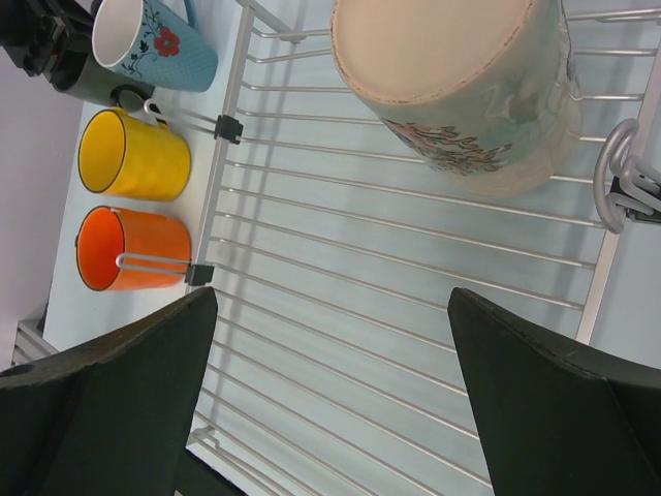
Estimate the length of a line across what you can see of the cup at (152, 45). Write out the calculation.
Physical span ~ 11.3 cm
Edge pixels: (93, 45), (210, 45)
Span in the image = 210 - 93 = 117 px
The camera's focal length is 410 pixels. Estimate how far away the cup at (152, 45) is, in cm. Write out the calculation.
Depth = focal length * physical span / span in the image = 410 * 11.3 / 117 = 39.6 cm
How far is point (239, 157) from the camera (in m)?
0.428
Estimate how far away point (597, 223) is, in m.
0.254
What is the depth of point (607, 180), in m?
0.164
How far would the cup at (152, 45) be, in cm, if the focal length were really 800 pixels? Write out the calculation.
Depth = focal length * physical span / span in the image = 800 * 11.3 / 117 = 77.3 cm
